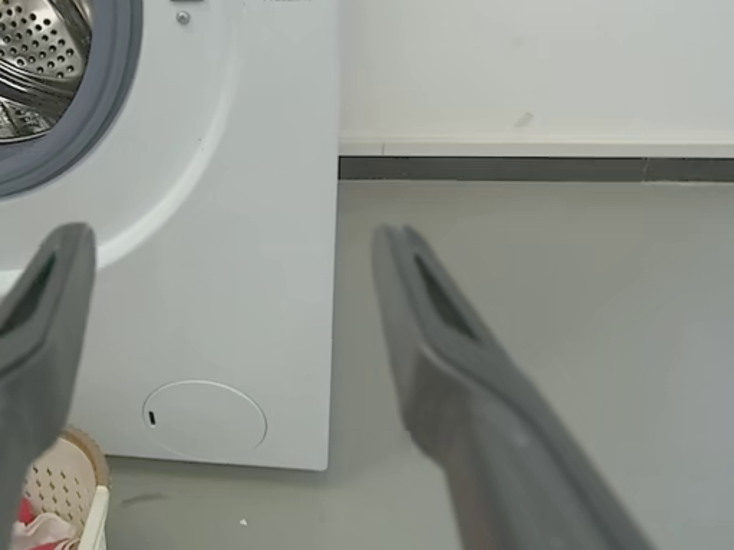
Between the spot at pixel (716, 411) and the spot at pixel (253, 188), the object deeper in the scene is the spot at pixel (716, 411).
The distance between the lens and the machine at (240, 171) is 19.2 inches.
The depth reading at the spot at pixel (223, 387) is 24.5 inches.
